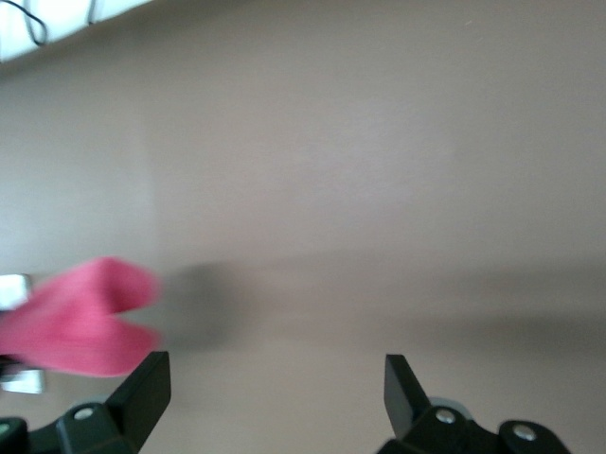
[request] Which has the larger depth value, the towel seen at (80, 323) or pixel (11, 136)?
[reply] Pixel (11, 136), by depth.
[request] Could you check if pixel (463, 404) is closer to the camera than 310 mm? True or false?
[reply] False.
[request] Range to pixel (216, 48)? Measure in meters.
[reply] That's 0.53 m.
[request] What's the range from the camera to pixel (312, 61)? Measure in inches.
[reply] 19 in or so.
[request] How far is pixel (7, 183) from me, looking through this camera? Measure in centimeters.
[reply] 73 cm.
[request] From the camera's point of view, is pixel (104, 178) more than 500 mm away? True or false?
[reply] True.
